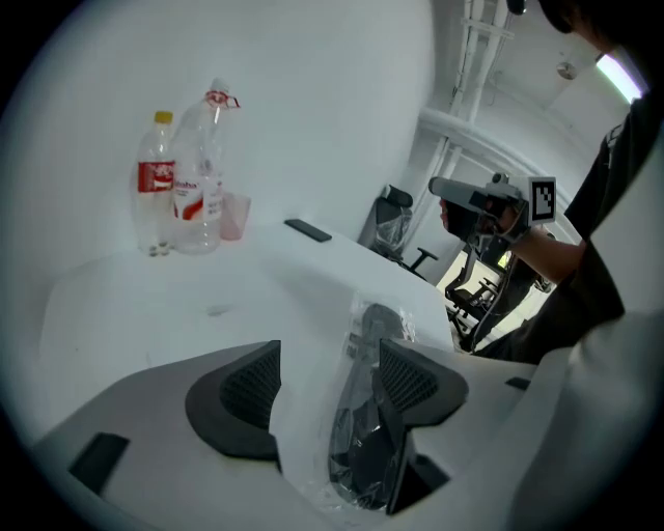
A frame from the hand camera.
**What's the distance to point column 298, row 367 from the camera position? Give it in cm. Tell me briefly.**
15.9 cm or so.

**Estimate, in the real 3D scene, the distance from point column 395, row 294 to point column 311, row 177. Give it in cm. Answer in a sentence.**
It comes to 47.7 cm.

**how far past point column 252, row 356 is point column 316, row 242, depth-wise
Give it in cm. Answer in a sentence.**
Point column 316, row 242 sits 42.4 cm further back.

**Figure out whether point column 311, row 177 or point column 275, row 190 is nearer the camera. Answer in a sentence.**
Point column 275, row 190 is nearer the lens.

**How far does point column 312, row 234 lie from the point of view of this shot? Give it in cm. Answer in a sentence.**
Its depth is about 51.1 cm.

